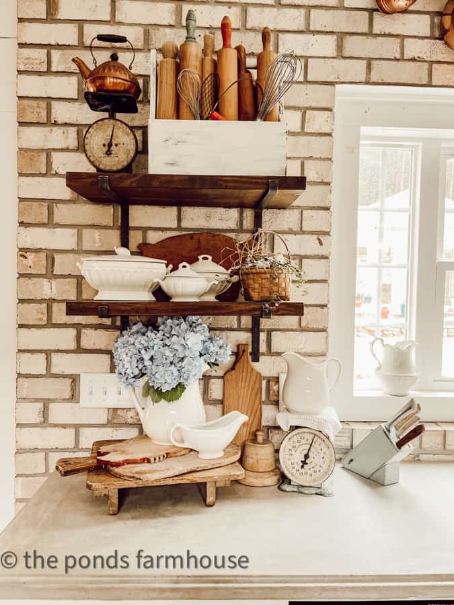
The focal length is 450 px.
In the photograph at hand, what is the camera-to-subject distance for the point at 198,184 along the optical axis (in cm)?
124

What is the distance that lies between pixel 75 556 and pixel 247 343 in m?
0.81

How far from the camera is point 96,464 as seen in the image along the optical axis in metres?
1.23

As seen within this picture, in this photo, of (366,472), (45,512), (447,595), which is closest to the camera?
(447,595)

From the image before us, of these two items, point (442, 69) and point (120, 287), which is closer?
point (120, 287)

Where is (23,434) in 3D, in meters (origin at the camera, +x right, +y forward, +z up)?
(-0.69, 1.52, -0.45)

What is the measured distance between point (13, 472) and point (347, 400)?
3.99ft

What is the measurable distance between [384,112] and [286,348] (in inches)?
37.1

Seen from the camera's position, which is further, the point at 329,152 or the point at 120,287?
the point at 329,152

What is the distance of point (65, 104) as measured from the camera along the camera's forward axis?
1.51 meters

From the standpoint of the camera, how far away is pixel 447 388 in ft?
5.75

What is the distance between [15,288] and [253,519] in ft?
3.53

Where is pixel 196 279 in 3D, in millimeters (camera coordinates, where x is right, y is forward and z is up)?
(-87, 1281, 64)

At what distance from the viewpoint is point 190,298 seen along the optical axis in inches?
51.4

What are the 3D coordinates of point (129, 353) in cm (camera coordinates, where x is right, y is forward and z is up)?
(-28, 128, -15)

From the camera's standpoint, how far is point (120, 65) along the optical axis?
1.32 meters

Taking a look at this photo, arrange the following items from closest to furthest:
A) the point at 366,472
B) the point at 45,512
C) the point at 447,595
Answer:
the point at 447,595
the point at 45,512
the point at 366,472

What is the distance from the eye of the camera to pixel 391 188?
176cm

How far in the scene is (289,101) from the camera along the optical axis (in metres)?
1.55

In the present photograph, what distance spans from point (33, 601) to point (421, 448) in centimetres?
128

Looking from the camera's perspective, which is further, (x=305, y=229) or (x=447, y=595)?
(x=305, y=229)

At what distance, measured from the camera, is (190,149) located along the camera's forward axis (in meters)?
1.29

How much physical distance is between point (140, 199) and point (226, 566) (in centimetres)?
105
